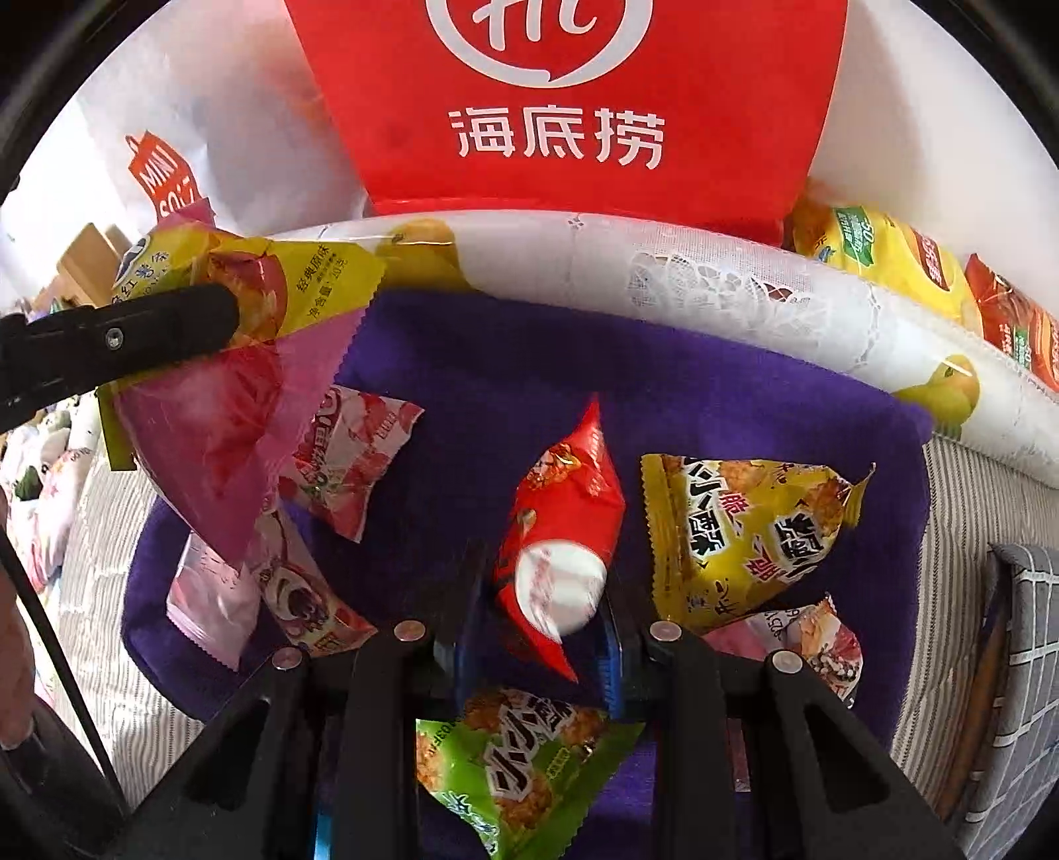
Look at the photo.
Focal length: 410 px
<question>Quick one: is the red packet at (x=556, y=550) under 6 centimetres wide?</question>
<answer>yes</answer>
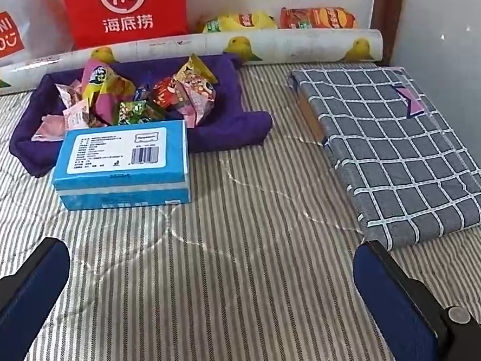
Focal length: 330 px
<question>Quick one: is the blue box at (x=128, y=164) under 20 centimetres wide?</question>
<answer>yes</answer>
